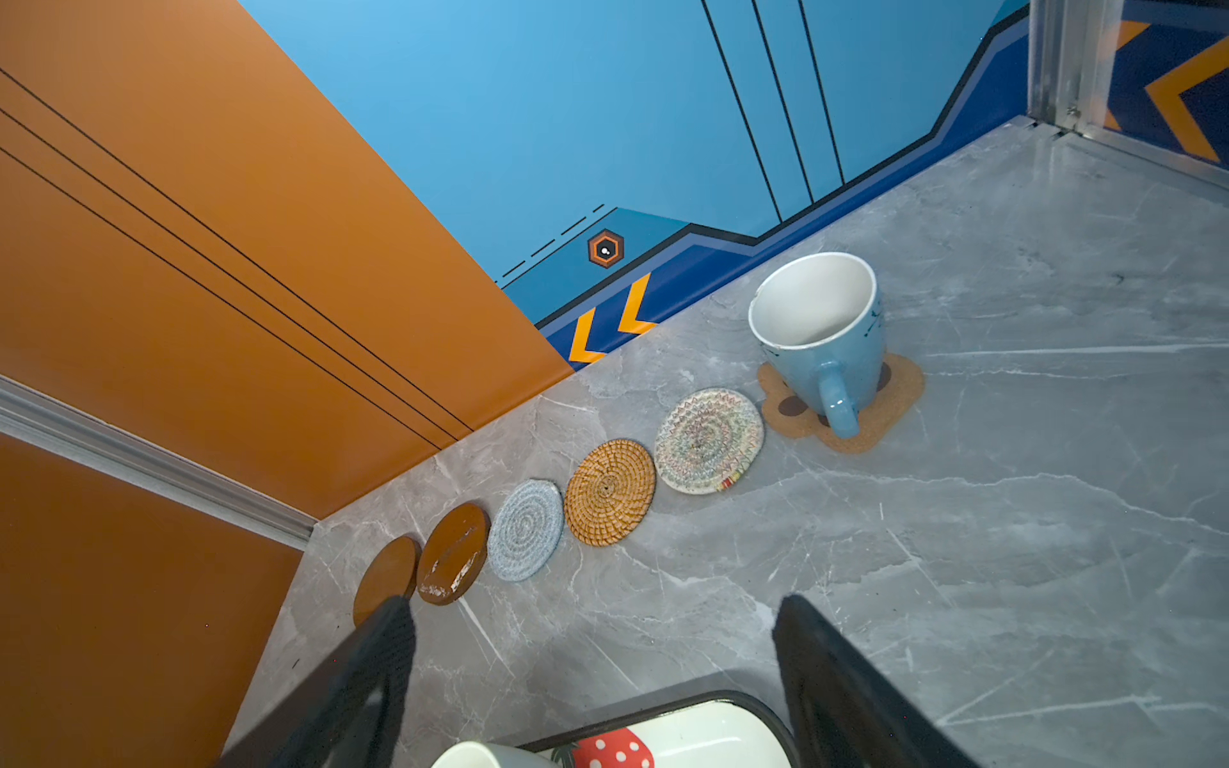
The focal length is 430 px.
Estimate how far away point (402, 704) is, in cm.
9.0
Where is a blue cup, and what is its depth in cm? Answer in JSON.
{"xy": [820, 345], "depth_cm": 27.2}
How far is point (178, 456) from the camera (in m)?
0.680
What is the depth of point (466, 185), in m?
0.456
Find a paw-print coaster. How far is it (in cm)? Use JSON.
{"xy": [902, 390], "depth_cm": 33.2}
